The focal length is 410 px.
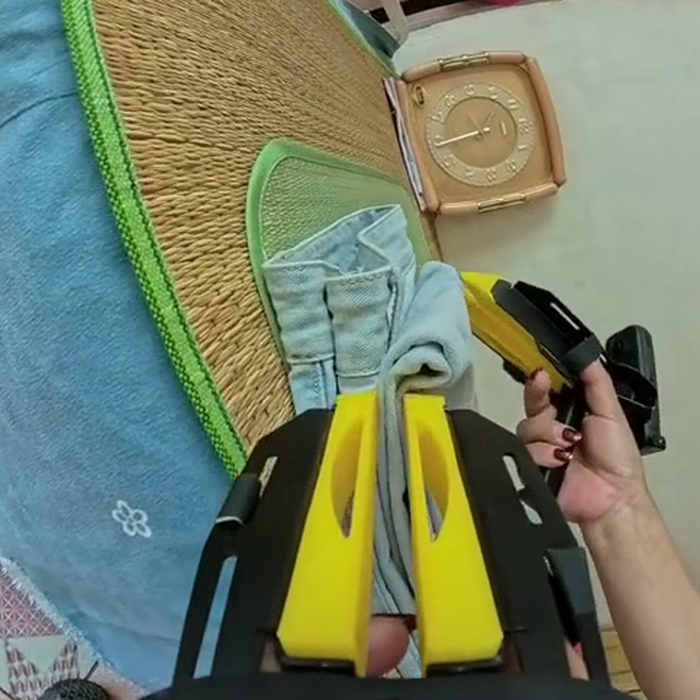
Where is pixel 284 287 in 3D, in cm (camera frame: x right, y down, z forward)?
(-4.2, -4.1, 26.3)

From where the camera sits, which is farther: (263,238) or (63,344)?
(263,238)

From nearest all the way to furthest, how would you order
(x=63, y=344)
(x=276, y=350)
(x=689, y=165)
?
(x=63, y=344)
(x=276, y=350)
(x=689, y=165)

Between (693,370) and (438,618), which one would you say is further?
(693,370)

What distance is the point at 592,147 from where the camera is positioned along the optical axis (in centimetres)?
104.7

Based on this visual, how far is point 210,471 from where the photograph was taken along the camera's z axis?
0.213 meters

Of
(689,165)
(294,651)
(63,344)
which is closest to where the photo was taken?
(294,651)

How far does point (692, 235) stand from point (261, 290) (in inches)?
56.14

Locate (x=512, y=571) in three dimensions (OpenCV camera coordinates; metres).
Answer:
(0.030, 0.041, 0.065)

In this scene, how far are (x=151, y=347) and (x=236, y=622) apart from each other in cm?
16.2

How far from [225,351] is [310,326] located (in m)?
0.061

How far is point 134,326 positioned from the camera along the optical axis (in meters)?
0.188

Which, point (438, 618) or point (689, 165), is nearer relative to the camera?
point (438, 618)

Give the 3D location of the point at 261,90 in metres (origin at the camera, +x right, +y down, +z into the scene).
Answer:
(-0.084, -0.238, 0.333)

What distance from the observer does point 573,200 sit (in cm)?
111.8

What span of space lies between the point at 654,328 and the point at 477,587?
146.0 centimetres

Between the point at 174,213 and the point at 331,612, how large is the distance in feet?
0.687

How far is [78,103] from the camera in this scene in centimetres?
15.3

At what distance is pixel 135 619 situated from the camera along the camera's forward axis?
24.5 cm

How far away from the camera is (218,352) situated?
0.218 m

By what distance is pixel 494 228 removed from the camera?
1.217 m

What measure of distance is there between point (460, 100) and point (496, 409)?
3.358 ft

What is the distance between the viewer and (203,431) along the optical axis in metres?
0.208
